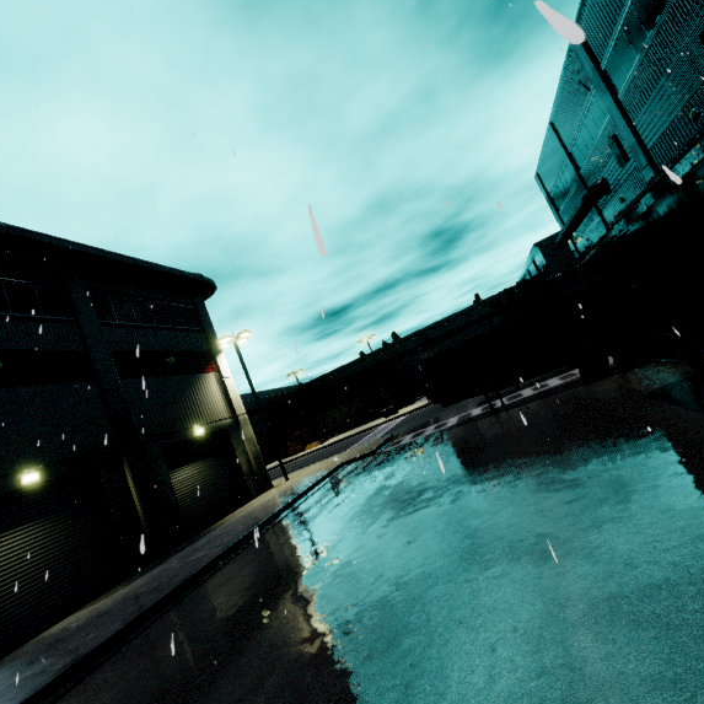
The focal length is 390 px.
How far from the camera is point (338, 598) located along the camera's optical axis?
6.48 meters

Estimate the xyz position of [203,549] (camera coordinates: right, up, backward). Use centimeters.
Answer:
(-527, -706, -1425)

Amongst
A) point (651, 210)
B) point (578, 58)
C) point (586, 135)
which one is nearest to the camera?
point (651, 210)

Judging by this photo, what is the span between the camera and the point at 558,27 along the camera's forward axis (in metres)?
0.57

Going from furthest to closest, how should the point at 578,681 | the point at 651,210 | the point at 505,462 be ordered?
1. the point at 505,462
2. the point at 651,210
3. the point at 578,681

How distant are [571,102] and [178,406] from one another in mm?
27748

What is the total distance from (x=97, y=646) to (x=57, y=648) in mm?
2353

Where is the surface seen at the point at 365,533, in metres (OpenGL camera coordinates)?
(0.33, -4.22, -9.12)

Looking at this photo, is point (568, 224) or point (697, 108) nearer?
point (697, 108)

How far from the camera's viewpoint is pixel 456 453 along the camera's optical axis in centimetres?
1322

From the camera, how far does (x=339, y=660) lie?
15.9 feet

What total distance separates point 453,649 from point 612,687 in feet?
5.25

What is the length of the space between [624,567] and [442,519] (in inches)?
158

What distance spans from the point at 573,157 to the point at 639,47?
35.2ft

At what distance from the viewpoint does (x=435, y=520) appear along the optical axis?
803cm

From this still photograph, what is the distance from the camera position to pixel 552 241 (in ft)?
206

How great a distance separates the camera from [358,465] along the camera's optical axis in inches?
810

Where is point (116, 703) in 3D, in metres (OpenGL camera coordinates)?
(-3.66, -5.48, -6.30)

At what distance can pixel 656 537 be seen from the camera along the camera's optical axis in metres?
4.45

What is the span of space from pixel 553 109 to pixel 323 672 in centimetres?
3055

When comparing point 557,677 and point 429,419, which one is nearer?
point 557,677

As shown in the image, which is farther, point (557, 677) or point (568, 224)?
point (568, 224)

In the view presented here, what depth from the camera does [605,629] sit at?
352 cm
